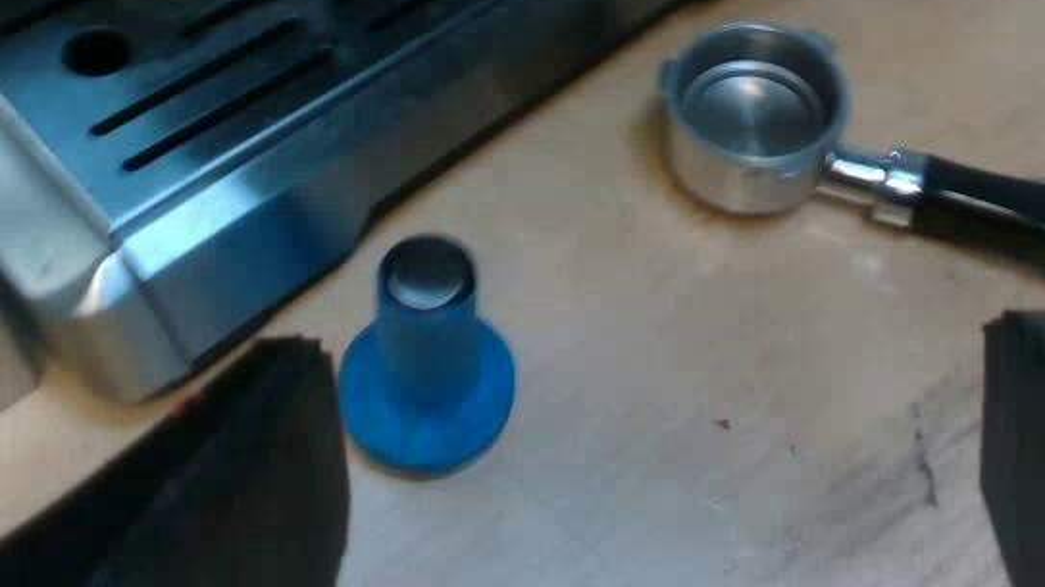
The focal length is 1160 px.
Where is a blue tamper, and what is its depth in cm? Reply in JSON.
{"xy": [426, 357], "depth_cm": 29.8}
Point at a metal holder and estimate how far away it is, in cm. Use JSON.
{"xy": [755, 116], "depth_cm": 39.8}
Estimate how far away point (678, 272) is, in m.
0.38
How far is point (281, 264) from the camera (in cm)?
33.4
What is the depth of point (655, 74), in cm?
43.2
